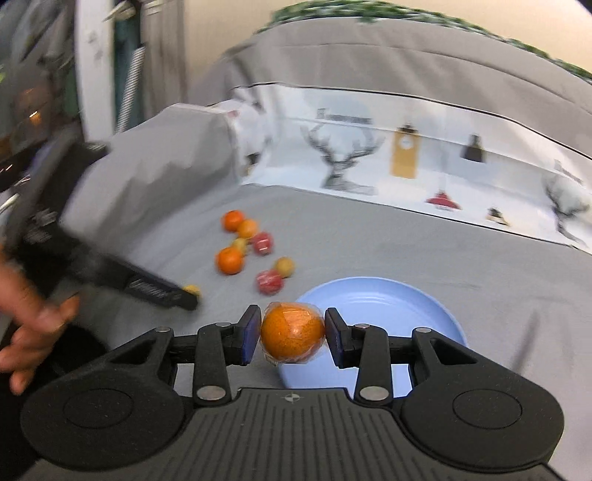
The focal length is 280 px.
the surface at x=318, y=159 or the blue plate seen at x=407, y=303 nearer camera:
the blue plate seen at x=407, y=303
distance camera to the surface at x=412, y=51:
19.2 in
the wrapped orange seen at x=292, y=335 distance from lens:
5.2 in
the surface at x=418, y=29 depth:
18.2 in
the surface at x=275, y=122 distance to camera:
25.3 in
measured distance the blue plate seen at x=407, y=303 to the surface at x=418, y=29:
25.1 in
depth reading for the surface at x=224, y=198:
21.9 in
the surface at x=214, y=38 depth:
31.4 in
